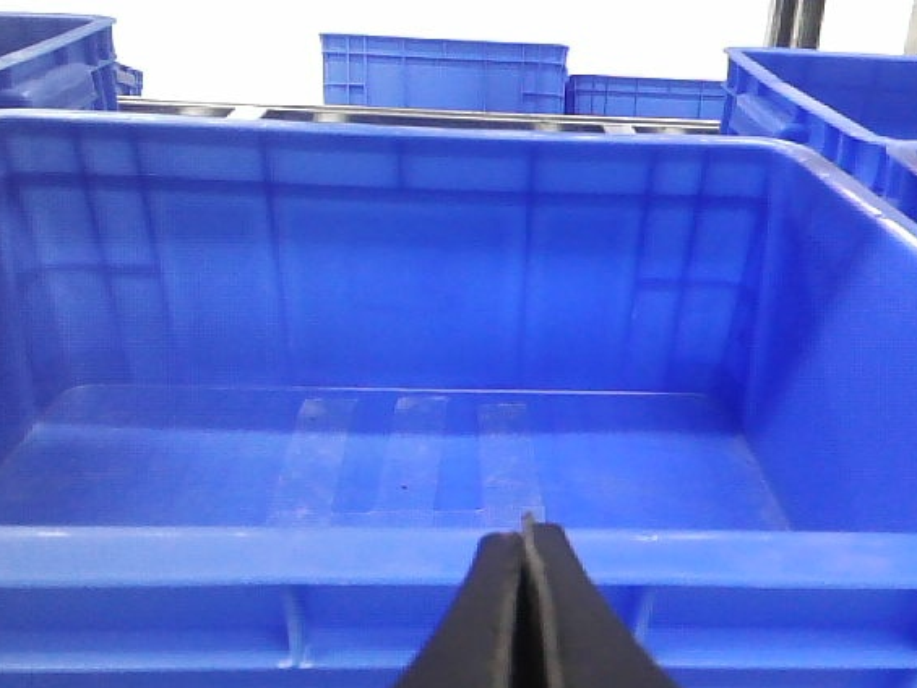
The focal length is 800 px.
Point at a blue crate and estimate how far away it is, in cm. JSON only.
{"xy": [370, 68], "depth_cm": 141.6}
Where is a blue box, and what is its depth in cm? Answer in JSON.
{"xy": [52, 57], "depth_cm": 57.1}
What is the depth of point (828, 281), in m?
0.371
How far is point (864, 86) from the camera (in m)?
0.732
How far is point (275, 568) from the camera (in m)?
0.144
